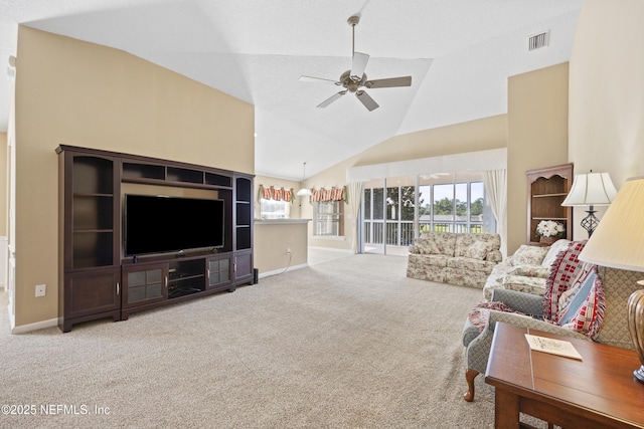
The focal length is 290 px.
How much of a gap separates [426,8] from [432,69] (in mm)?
1972

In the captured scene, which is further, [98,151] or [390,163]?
[390,163]

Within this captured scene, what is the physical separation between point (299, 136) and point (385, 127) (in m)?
2.15

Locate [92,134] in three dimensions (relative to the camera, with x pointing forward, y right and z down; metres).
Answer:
(3.30, -2.66, -0.93)

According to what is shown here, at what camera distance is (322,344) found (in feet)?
8.77

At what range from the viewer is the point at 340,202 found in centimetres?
954

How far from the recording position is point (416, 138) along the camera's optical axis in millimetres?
7824

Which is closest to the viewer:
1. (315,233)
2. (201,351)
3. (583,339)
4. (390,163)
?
(583,339)

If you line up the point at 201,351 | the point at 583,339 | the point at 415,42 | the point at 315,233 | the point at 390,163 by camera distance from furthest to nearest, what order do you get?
the point at 315,233 > the point at 390,163 > the point at 415,42 > the point at 201,351 > the point at 583,339

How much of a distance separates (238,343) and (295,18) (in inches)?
132

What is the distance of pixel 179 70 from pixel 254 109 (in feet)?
4.57

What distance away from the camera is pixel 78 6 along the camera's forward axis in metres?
2.69

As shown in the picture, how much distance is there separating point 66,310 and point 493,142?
7919 millimetres

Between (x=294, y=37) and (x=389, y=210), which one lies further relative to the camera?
(x=389, y=210)

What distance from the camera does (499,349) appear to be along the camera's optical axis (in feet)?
4.27

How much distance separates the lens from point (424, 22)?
10.6 ft

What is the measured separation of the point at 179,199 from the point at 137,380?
7.64 feet

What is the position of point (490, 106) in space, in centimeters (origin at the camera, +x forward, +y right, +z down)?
(610, 360, -230)

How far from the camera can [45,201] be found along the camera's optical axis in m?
3.01

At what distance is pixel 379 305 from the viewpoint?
3.78 meters

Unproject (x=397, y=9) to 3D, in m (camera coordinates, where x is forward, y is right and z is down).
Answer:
(2.98, 0.79, -2.14)

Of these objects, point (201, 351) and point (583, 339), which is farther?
point (201, 351)

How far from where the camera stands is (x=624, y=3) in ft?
7.16
